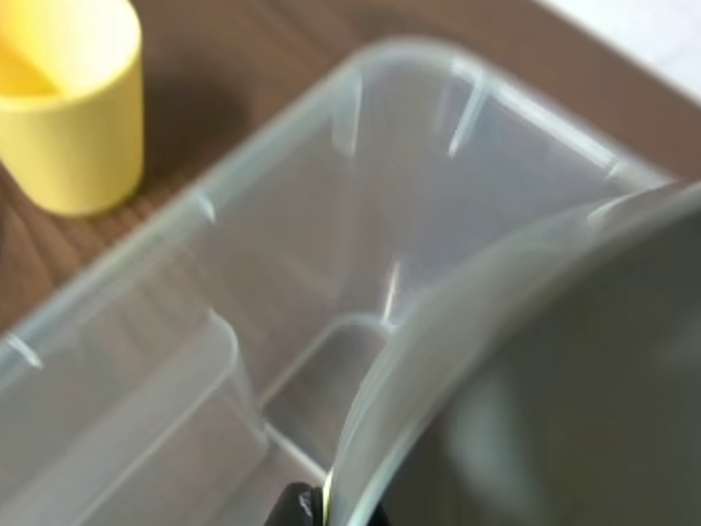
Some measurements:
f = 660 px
Of point column 596, row 476 and point column 210, row 159, which is a longer way from the camera?

Point column 210, row 159

At what distance from the camera does point column 364, row 490 appear?

Around 7.1 centimetres

If you stretched a string from point column 47, row 445 straight to point column 596, row 476, how long would it be?

Around 11.3 centimetres

please estimate depth for point column 9, row 388

Around 12.2 centimetres

What's the distance to point column 248, row 92 from the camera position?

Around 34.8 centimetres

